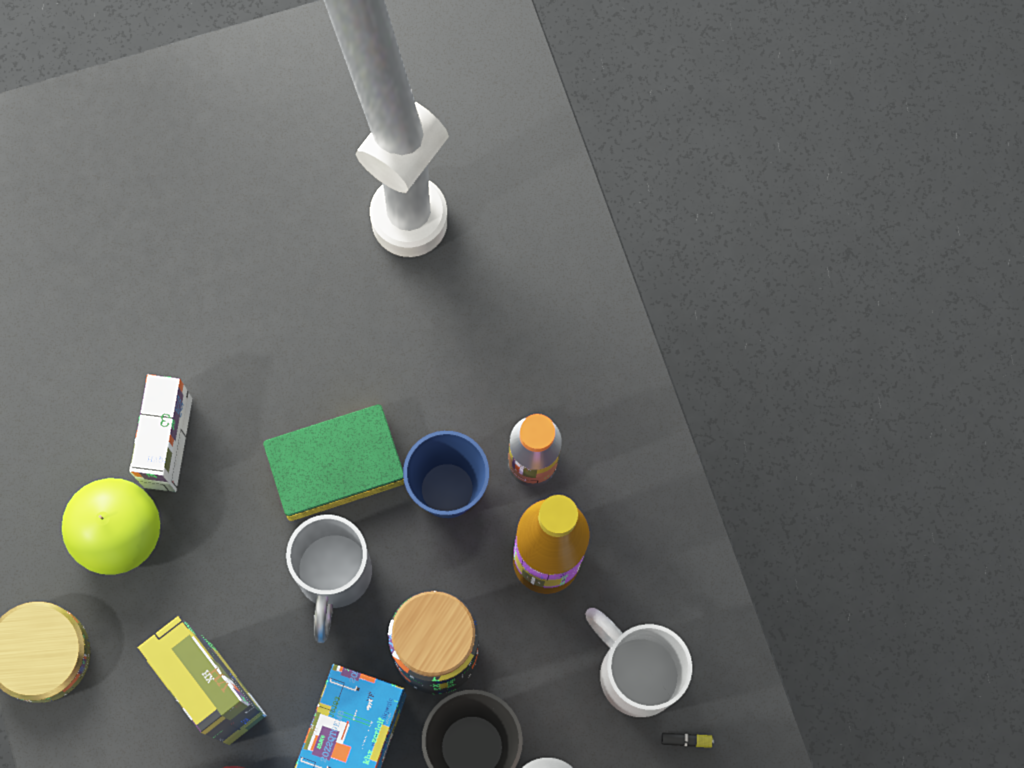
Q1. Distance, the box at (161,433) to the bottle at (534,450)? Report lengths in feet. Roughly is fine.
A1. 1

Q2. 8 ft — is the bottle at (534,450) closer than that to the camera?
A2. yes

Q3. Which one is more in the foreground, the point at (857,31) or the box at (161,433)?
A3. box at (161,433)

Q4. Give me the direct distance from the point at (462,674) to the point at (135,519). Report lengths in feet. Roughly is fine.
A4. 1

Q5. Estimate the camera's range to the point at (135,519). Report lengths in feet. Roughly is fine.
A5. 5

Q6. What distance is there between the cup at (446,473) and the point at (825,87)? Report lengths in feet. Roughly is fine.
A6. 3

